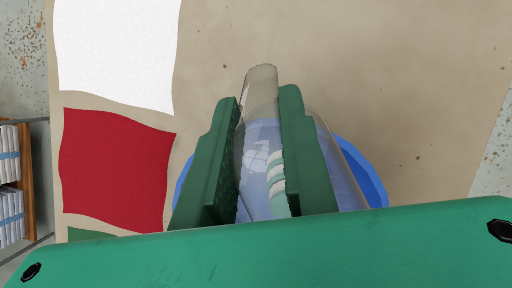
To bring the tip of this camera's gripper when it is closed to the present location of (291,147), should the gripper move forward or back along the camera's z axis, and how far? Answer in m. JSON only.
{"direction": "back", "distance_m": 0.059}

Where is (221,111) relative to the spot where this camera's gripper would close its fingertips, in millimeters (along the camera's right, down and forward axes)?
(-20, 13, -27)

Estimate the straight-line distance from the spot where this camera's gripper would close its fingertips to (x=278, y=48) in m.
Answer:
0.284

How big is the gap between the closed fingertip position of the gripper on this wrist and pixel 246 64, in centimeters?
28.5

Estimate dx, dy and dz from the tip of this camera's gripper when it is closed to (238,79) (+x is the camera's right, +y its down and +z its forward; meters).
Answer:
(-0.034, -0.083, 0.270)

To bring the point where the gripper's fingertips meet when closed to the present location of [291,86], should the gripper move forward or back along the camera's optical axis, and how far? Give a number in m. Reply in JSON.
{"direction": "back", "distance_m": 0.025}

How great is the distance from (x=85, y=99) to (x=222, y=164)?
1.655ft

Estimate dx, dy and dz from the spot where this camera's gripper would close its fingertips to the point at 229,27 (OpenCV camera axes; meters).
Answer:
(-0.048, -0.167, 0.255)

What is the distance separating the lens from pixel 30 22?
137.0 cm

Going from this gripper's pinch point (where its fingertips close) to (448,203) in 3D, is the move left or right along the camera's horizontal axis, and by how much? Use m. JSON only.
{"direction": "right", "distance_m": 0.032}

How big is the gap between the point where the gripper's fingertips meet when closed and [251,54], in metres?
0.286

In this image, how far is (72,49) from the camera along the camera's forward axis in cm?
44.6

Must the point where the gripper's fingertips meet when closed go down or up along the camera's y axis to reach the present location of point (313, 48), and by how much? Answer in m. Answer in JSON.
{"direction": "up", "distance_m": 0.126}

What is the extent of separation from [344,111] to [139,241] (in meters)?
0.395

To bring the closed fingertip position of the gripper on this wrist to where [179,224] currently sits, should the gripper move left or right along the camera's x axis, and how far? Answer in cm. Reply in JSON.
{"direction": "left", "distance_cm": 2.6}

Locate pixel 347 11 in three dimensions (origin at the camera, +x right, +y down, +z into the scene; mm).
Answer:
(142, -206, 368)

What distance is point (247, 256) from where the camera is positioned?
45 millimetres

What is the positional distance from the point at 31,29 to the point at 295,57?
5.802ft

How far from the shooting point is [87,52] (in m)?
0.444

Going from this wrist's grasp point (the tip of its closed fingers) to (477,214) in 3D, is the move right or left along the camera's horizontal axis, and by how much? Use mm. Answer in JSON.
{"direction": "right", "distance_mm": 35}
